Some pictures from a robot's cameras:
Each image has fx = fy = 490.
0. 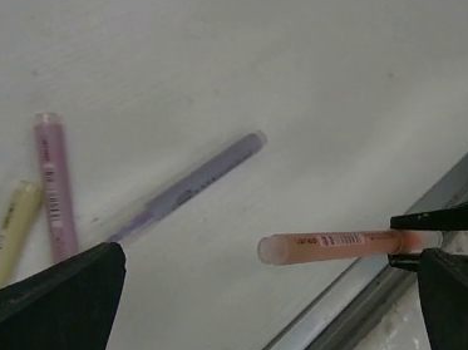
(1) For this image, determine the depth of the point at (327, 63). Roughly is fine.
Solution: About 320 millimetres
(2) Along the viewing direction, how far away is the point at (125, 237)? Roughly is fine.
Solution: About 254 millimetres
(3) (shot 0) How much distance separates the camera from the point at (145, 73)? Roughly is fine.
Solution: About 261 millimetres
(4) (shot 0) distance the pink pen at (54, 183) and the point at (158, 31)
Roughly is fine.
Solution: About 95 millimetres
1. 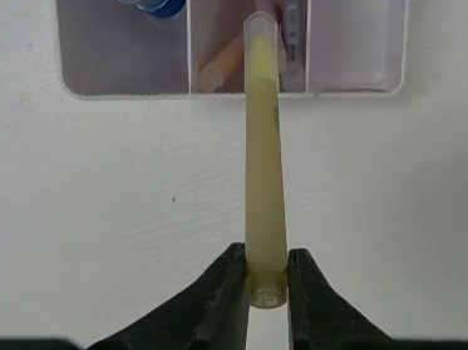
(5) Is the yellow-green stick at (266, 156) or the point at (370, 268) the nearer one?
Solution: The yellow-green stick at (266, 156)
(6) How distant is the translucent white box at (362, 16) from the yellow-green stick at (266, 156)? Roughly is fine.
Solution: About 193 millimetres
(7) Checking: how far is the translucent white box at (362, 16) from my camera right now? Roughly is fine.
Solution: About 302 millimetres
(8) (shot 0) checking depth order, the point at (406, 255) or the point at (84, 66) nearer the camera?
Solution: The point at (406, 255)
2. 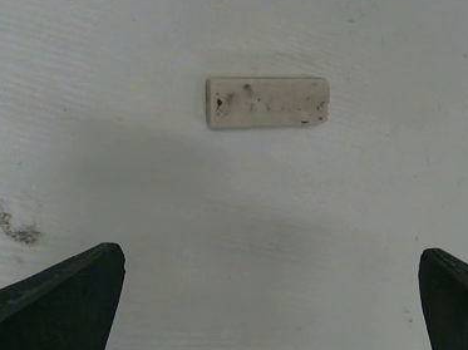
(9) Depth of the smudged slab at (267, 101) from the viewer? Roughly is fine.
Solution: About 211 millimetres
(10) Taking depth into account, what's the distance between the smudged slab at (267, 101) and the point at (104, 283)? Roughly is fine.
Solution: About 107 millimetres
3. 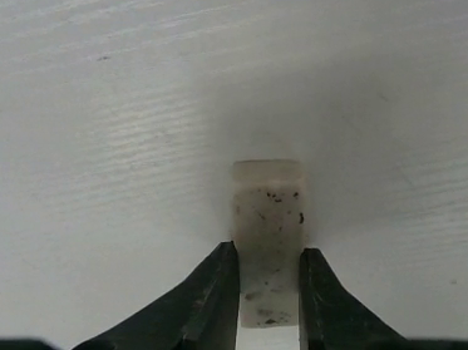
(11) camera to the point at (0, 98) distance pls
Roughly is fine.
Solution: About 134 millimetres
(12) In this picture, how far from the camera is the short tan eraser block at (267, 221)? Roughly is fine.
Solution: About 147 millimetres
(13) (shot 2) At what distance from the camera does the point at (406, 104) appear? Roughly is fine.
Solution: About 241 millimetres
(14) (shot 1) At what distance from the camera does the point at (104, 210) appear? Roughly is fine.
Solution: About 365 millimetres
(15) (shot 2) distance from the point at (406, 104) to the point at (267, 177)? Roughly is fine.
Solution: About 80 millimetres
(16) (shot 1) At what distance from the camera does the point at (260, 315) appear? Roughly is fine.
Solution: About 360 millimetres
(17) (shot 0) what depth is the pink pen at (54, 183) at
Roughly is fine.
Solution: About 232 millimetres
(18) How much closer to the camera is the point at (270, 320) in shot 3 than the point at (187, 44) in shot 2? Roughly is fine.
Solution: 39 millimetres
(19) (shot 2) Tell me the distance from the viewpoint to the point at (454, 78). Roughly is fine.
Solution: About 244 millimetres
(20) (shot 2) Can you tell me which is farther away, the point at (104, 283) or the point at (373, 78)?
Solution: The point at (373, 78)
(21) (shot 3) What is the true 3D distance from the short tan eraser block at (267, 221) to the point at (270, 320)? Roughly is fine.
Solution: About 43 millimetres
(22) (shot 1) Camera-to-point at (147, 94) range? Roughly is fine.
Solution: About 217 millimetres
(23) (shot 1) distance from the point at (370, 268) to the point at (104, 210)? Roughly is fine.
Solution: About 196 millimetres
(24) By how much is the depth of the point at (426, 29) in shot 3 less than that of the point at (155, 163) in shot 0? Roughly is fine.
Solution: 149 millimetres
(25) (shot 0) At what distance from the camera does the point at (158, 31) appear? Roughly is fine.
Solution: About 265 millimetres
